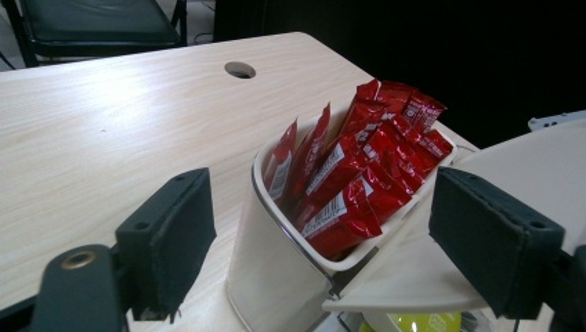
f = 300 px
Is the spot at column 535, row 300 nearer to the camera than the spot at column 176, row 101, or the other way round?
The spot at column 535, row 300

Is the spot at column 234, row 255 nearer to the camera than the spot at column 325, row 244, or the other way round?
The spot at column 325, row 244

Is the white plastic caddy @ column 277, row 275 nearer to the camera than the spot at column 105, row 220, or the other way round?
The white plastic caddy @ column 277, row 275

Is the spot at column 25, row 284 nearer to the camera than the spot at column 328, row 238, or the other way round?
The spot at column 328, row 238

